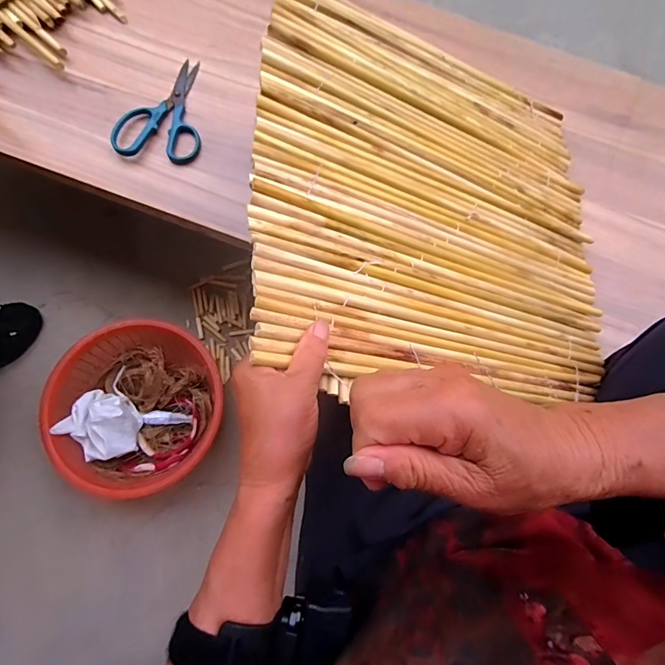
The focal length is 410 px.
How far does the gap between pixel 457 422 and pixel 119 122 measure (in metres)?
0.593

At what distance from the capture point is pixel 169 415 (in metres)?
0.697

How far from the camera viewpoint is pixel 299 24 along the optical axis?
398 mm

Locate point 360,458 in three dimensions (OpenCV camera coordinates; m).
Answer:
(0.013, 0.057, 0.186)

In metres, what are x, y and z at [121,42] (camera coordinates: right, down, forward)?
(-0.300, -0.412, 0.590)

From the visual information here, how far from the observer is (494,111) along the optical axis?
0.522m

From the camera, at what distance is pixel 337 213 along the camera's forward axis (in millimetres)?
352

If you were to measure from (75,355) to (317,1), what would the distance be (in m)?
0.593

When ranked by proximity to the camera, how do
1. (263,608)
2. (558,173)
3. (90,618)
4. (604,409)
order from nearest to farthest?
(604,409), (263,608), (558,173), (90,618)

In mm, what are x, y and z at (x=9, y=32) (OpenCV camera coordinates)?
(-431, -401, 556)

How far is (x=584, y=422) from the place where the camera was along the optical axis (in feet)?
0.668

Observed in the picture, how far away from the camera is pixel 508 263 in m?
0.455

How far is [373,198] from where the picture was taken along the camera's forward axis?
381mm

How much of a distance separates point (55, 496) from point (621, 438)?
81.8 cm

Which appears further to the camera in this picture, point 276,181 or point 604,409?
point 276,181

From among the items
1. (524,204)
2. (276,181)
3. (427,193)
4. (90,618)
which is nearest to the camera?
(276,181)

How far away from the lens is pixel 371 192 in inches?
15.12

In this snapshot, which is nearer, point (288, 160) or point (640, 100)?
point (288, 160)

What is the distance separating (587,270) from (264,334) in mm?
460

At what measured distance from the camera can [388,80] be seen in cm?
43.9

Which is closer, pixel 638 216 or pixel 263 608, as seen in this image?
pixel 263 608

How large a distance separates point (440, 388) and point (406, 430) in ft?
0.078

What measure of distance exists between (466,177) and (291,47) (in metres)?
0.226
